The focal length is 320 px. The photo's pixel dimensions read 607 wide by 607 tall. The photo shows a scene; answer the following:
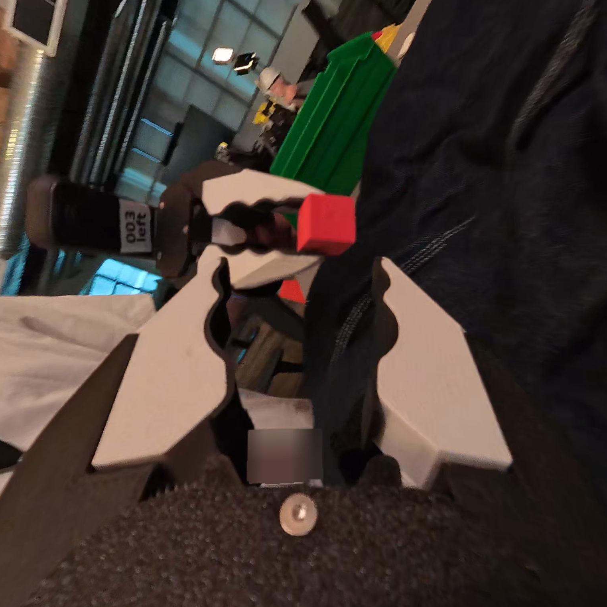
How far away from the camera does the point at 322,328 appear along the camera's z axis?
30.1 cm

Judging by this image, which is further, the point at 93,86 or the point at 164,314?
the point at 93,86

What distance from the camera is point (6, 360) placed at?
340 mm

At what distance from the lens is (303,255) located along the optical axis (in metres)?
0.177

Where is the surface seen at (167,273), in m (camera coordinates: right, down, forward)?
(-0.107, -0.025, 0.251)

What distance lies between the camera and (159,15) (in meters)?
4.523

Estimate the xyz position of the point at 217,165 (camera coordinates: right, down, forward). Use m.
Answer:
(-0.059, -0.096, 0.218)

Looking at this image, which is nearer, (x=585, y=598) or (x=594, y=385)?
(x=585, y=598)

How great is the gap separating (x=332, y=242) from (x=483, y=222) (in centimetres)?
10.5

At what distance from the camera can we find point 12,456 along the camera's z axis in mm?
284

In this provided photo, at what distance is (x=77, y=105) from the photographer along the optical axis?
3.569 m

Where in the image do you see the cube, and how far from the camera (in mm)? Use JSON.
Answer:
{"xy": [326, 225], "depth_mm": 163}

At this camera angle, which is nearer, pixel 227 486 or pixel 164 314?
pixel 227 486

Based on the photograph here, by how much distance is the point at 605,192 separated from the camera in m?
0.157

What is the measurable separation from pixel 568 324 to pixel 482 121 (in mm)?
166

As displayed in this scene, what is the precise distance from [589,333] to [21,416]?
43.6 cm

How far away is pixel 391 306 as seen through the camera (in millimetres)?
102

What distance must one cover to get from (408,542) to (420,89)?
33.8 cm
